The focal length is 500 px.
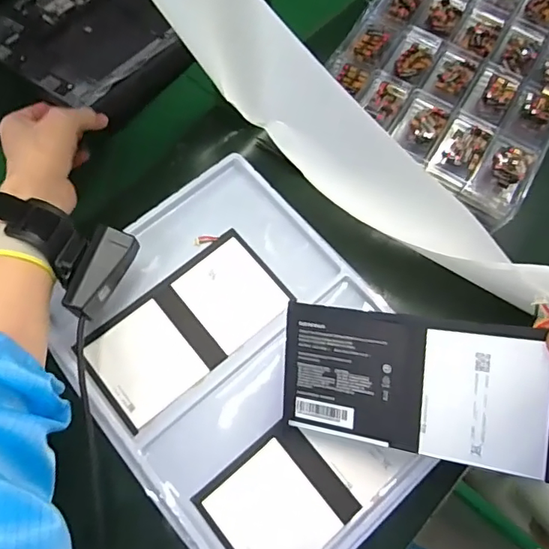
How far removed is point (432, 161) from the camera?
0.428 m

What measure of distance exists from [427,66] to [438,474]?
35.6 centimetres

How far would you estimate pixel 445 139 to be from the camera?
0.434 metres

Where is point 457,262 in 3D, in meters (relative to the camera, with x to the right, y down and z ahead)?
(0.148, -0.009, 0.405)

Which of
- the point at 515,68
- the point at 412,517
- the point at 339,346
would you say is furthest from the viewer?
the point at 515,68

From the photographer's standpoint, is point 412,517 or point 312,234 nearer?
point 412,517

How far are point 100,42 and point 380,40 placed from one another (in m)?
0.276

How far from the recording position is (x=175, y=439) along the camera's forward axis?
0.403 meters

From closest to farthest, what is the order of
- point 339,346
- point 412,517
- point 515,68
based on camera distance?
1. point 339,346
2. point 412,517
3. point 515,68

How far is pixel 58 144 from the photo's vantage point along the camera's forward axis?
0.391 meters

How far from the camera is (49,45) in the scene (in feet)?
1.634

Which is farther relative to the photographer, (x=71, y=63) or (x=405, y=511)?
(x=71, y=63)

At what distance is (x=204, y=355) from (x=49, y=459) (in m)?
0.152

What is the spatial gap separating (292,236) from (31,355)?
23.9 centimetres

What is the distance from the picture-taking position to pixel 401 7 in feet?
1.597

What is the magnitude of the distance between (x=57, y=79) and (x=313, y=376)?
1.197 feet

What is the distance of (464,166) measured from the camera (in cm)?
42.4

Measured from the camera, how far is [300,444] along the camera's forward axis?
1.317ft

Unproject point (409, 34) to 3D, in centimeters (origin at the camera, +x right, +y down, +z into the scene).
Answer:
(12.9, -22.8, 47.2)

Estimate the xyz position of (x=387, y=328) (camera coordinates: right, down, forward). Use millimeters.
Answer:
(74, 36, 330)

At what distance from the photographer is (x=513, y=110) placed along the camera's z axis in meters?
0.452

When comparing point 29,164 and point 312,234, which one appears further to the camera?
point 312,234

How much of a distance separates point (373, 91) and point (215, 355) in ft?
0.894
